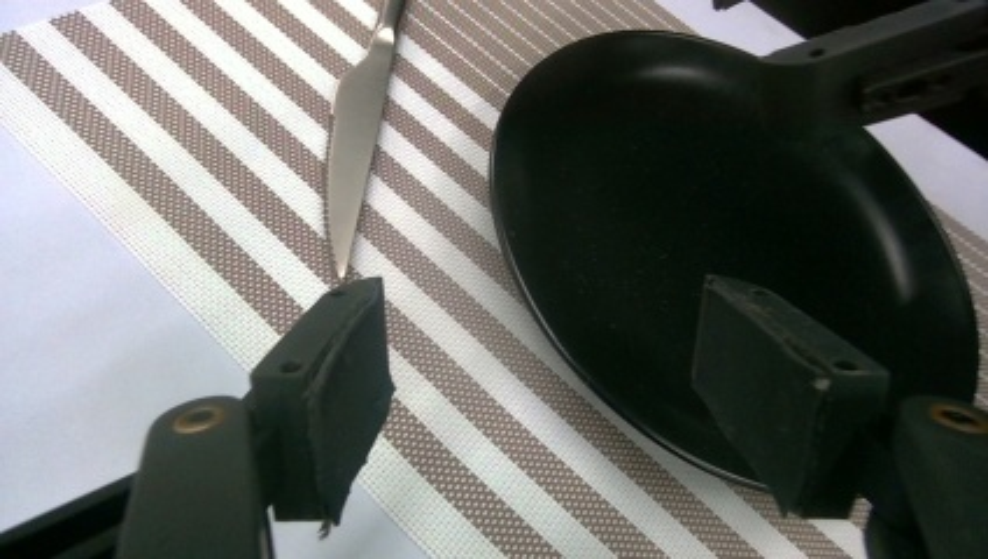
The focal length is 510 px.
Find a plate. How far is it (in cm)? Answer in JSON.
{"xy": [723, 210], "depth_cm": 22.8}
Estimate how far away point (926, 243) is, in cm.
22.4
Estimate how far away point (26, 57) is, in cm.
18.7
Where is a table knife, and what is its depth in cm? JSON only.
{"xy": [355, 129], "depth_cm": 20.4}
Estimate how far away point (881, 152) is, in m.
0.24
